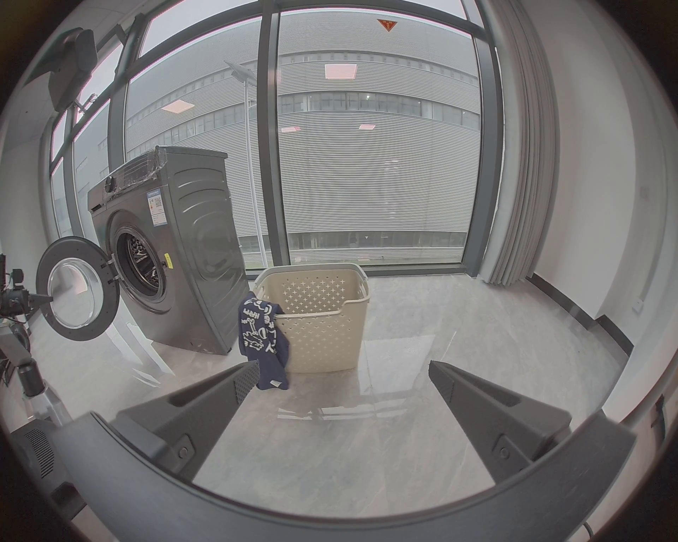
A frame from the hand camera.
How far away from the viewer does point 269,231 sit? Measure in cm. About 109.0 centimeters from the camera.
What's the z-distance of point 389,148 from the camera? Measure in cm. Roughly 103.4 centimeters.
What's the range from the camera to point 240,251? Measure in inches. Maybe 34.3 inches.
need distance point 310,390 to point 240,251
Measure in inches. Approximately 28.7 inches.
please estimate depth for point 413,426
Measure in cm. It's 45.2 centimeters away.
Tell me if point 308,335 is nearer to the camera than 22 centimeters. no
